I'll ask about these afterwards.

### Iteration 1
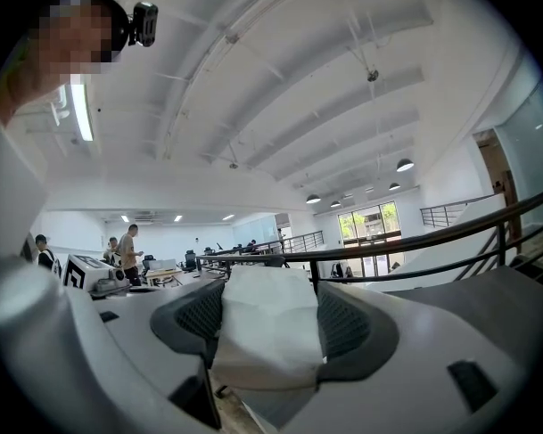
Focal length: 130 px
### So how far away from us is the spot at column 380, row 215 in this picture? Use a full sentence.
The spot at column 380, row 215 is at a depth of 5.64 m.

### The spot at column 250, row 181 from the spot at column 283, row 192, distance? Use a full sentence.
A string stretched from the spot at column 250, row 181 to the spot at column 283, row 192 would measure 1.80 m.

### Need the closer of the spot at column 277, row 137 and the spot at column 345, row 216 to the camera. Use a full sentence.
Between the spot at column 345, row 216 and the spot at column 277, row 137, the nearer to the camera turns out to be the spot at column 277, row 137.


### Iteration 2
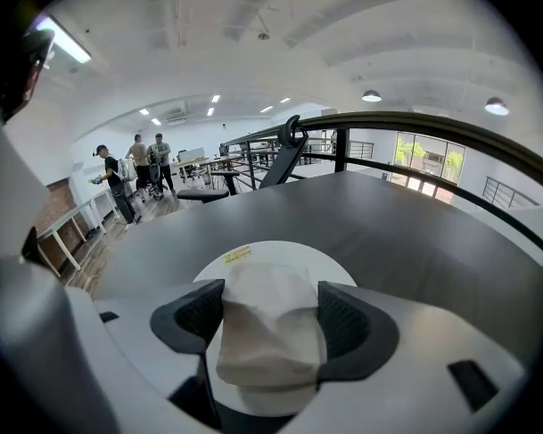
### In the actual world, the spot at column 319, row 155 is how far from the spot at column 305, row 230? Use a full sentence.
The straight-line distance between the spot at column 319, row 155 and the spot at column 305, row 230 is 0.69 m.

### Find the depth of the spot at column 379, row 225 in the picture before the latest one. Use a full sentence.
The camera is separated from the spot at column 379, row 225 in the picture before the latest one by 5.71 m.

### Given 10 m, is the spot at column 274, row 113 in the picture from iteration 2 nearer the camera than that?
yes

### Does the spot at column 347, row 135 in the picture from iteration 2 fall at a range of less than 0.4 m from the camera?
no

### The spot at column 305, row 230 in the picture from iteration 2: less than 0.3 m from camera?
yes

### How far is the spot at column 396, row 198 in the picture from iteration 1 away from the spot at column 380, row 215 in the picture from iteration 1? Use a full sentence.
The distance from the spot at column 396, row 198 in the picture from iteration 1 to the spot at column 380, row 215 in the picture from iteration 1 is 1.14 m.

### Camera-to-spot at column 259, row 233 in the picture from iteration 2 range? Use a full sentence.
The distance from the camera to the spot at column 259, row 233 in the picture from iteration 2 is 0.24 m.

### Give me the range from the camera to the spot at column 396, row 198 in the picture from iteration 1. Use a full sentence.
The camera is separated from the spot at column 396, row 198 in the picture from iteration 1 by 5.09 m.

